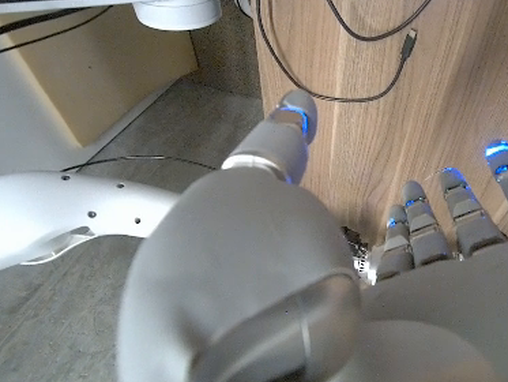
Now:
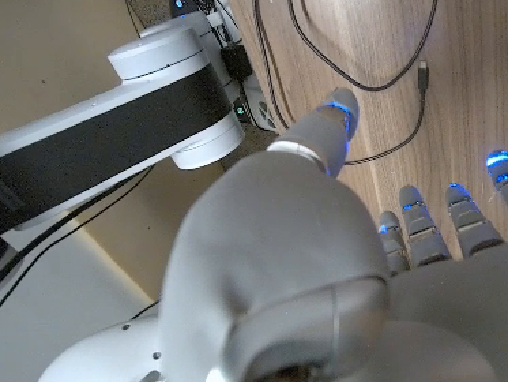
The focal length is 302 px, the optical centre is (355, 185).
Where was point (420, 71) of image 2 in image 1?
[407, 38]
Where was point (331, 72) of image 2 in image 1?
[324, 2]
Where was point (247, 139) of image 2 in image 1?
[224, 18]
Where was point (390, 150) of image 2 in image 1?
[356, 100]
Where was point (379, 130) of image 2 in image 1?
[353, 76]
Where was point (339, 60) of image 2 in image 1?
out of view
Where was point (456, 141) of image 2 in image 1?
[418, 116]
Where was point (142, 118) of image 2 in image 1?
out of view
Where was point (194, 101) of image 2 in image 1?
out of view
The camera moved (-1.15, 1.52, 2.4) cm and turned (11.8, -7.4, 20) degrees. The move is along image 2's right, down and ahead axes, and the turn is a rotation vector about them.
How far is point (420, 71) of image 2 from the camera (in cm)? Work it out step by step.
Same point in image 1: (407, 38)
Lens distortion: small, but non-square pixels can throw off triangulation
Depth: about 33.0 cm
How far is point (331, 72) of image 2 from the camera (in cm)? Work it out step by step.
Same point in image 1: (324, 2)
Lens distortion: small, but non-square pixels can throw off triangulation
Depth: about 34.4 cm
